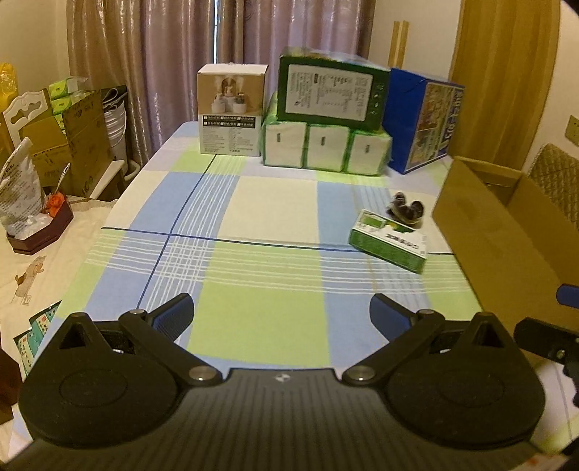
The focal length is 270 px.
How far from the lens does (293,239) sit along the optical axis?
390 millimetres

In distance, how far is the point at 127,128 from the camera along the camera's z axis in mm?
1336

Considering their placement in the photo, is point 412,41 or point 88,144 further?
point 88,144

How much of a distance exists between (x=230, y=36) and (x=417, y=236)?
52.97 inches

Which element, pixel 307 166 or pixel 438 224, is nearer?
pixel 438 224

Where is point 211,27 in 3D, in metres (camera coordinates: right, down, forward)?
(-0.369, -1.043, 1.073)

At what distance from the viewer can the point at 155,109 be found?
1360mm

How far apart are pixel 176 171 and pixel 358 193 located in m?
0.36

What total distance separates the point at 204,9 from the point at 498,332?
157.6 centimetres

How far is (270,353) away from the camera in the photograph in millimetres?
258

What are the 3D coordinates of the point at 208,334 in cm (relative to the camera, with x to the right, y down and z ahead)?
(-8.0, 11.2, 26.8)

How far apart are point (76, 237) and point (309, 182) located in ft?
2.55

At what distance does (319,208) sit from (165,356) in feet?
1.31

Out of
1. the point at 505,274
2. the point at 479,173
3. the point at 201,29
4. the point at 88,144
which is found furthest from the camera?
the point at 201,29

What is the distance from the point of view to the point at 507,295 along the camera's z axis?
9.91 inches

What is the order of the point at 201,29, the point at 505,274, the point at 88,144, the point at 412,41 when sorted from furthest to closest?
the point at 201,29 > the point at 88,144 > the point at 412,41 > the point at 505,274

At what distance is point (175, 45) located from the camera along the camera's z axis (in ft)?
3.74

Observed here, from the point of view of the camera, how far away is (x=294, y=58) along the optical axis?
0.40 meters

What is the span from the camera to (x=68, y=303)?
0.856 feet

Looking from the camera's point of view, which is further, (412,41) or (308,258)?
(412,41)

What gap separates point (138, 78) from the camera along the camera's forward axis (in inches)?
46.68

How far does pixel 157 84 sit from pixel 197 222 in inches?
52.09

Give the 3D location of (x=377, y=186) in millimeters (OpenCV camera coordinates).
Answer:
(189, -87, 514)
